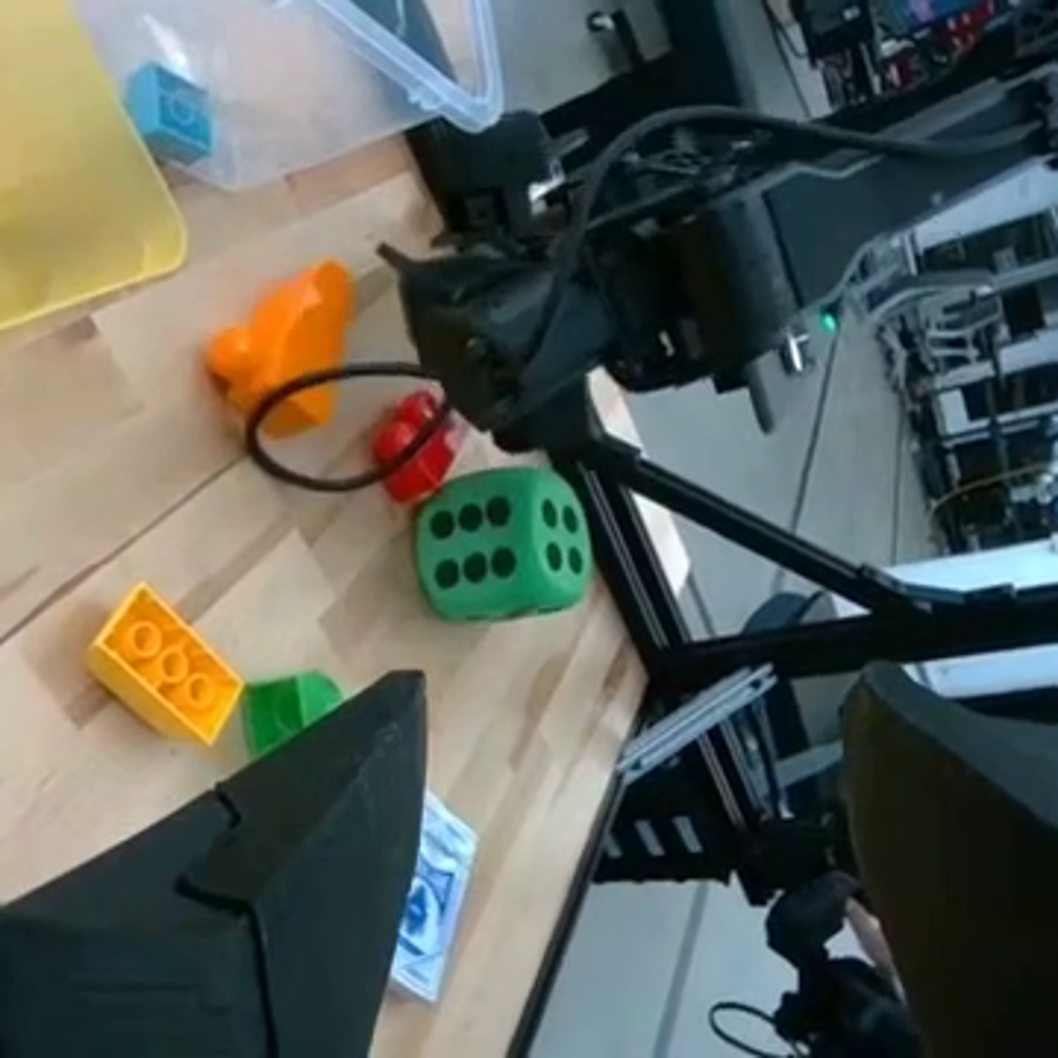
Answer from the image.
If a cursor that belongs on the green block @ (286, 703) sat on the green die @ (501, 539) instead, which way would it be off, left or right?
A: right B: left
A: right
If the screen darkens row by row starting at the top, which of the green die @ (501, 539) or the green block @ (286, 703) goes dark first?
A: the green block B: the green die
B: the green die
If the image were spun half a turn in its own plane, would the blue block @ (168, 107) lie to the right or left of the green die @ (501, 539)?
A: left B: right
B: right
Cropping slivers off the image's upper edge, which object is lost sooner, the blue block @ (168, 107) or the yellow block @ (157, 662)?
A: the yellow block B: the blue block
B: the blue block
